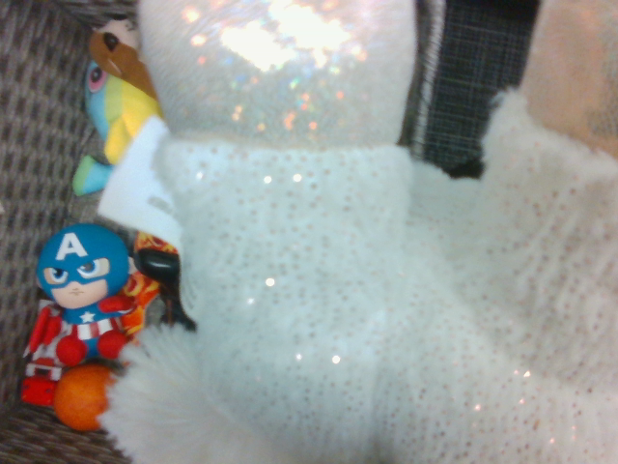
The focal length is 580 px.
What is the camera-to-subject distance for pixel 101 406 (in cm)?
68.3

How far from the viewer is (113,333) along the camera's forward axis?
70.5cm

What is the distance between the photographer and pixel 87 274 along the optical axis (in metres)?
0.66

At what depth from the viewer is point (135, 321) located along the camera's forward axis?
715mm

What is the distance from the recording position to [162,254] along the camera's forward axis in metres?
0.68

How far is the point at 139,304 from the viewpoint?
2.339 ft

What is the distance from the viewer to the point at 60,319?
71.1 cm

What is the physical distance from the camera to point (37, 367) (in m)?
0.71

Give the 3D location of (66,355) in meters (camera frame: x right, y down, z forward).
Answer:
(-0.285, 0.151, 0.691)
